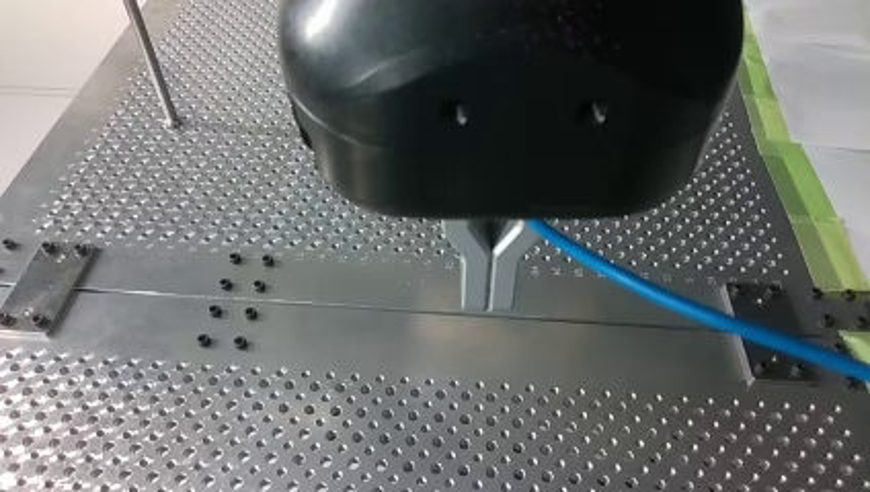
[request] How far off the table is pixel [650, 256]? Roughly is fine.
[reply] Its height is 0 centimetres.
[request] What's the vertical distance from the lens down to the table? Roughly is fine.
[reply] The camera is at 44 centimetres.
